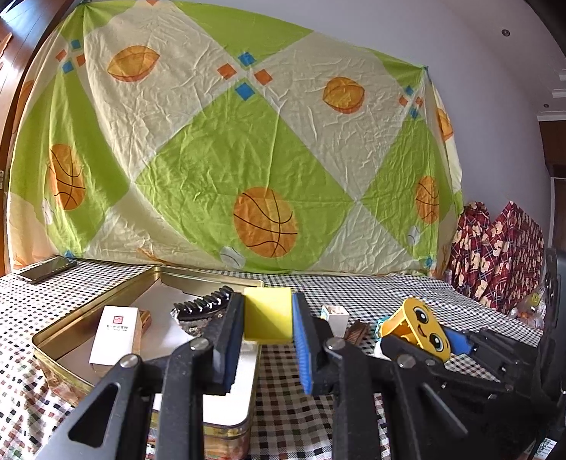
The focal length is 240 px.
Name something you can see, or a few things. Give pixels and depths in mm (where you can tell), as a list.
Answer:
- plain yellow block [267, 312]: 115 mm
- phone [47, 270]
- gold tin box [83, 312]: 172 mm

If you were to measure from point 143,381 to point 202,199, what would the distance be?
1.512 feet

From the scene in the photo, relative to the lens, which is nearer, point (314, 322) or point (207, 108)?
point (314, 322)

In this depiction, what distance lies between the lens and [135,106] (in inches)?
15.81

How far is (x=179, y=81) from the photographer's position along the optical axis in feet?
1.398

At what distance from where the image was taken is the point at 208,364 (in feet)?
0.225

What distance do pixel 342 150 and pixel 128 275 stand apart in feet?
1.940

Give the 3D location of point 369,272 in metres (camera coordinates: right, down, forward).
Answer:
(0.253, 0.120, 0.638)

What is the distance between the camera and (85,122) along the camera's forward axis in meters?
0.370

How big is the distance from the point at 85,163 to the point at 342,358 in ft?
1.998

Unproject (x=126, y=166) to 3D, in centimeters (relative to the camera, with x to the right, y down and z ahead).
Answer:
(-35.1, -14.8, 43.0)

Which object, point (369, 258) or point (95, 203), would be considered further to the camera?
point (369, 258)

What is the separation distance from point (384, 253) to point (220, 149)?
0.527 meters

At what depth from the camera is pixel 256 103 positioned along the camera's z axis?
489 millimetres

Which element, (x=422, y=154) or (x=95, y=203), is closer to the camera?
(x=95, y=203)

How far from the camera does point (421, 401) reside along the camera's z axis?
50 millimetres

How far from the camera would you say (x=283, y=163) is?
526 millimetres

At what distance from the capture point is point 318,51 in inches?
20.44
